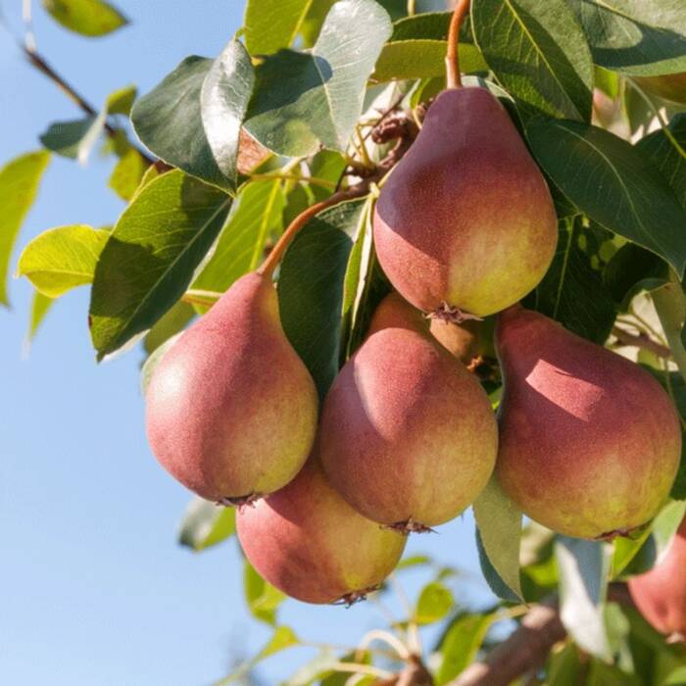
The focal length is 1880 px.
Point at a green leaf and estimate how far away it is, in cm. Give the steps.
Pixel: (318, 288)
Opposite edges: (320, 396), (330, 208)
Apparent size = √((330 - 320)² + (396 - 208)²) = 188 px
Actual size ≈ 7.0 cm
Depth = focal length × actual size / apparent size = 1880 × 7.0 / 188 = 70.0 cm
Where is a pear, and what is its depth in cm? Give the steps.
Pixel: (406, 427)
Opposite edges: (390, 296), (421, 529)
Apparent size = √((421 - 390)² + (529 - 296)²) = 235 px
Actual size ≈ 7.7 cm
Depth = focal length × actual size / apparent size = 1880 × 7.7 / 235 = 61.6 cm
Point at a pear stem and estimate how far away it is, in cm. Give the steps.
Pixel: (303, 220)
Opposite edges: (258, 269), (365, 182)
Apparent size = √((365 - 258)² + (269 - 182)²) = 138 px
Actual size ≈ 5.2 cm
Depth = focal length × actual size / apparent size = 1880 × 5.2 / 138 = 70.8 cm
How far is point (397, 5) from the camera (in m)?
0.83
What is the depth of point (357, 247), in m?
0.69
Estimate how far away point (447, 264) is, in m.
0.61
